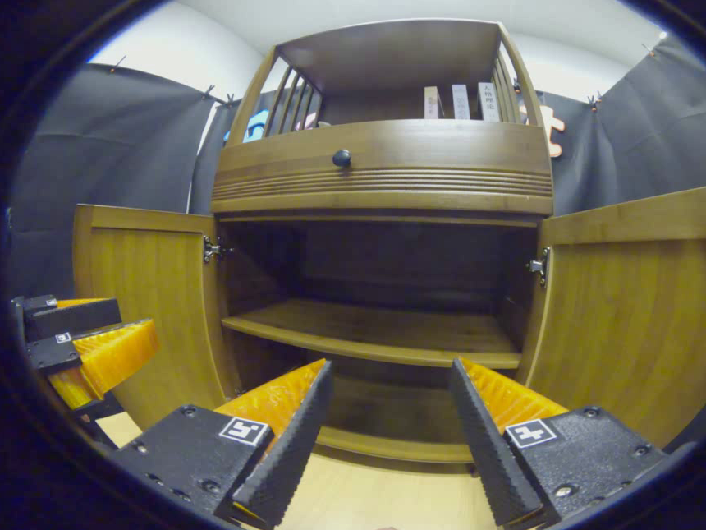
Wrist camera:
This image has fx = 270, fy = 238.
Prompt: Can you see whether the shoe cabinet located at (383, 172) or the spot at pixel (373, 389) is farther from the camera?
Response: The spot at pixel (373, 389) is farther.

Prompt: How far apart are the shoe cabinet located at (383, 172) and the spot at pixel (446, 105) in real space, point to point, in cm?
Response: They're about 49.5 cm apart.

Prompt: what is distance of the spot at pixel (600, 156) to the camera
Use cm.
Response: Looks like 66.7 cm.

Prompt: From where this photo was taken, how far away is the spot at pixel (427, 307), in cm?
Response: Approximately 59.6 cm.

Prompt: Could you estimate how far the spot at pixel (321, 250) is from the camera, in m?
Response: Somewhere near 0.700 m.

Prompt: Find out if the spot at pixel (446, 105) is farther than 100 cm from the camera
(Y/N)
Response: N.

